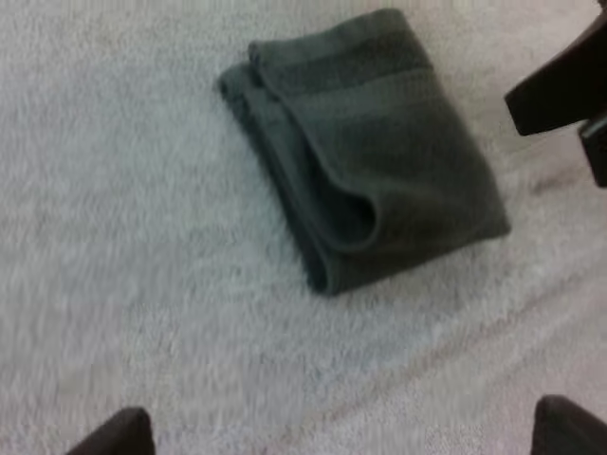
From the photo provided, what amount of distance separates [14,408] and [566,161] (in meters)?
0.385

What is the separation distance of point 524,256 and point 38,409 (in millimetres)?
291

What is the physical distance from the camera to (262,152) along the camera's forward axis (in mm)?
308

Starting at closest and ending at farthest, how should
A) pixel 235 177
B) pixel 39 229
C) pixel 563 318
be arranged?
pixel 39 229
pixel 235 177
pixel 563 318

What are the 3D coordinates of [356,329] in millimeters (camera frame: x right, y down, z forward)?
(20, 48, 299)

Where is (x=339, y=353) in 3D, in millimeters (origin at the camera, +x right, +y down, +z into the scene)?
(11, 58, 290)

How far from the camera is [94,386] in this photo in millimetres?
234

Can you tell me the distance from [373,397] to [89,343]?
13.7 centimetres

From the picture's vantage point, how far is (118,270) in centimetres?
25.3

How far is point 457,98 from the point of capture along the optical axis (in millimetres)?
397

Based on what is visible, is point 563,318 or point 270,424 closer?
point 270,424

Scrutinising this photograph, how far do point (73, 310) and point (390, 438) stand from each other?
0.160 m

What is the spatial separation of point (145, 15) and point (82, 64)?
4.7cm

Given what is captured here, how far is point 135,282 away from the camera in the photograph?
254 mm

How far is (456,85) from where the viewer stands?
0.401 m

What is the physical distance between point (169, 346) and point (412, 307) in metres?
0.135

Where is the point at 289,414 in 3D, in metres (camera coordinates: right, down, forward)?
(-0.013, 0.082, 0.267)

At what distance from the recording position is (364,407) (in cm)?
28.6

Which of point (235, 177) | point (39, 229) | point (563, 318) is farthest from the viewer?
point (563, 318)

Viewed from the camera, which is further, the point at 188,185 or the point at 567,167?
the point at 567,167

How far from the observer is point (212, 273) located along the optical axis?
27.2 cm

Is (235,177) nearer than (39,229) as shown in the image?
No

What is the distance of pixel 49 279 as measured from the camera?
0.239 meters
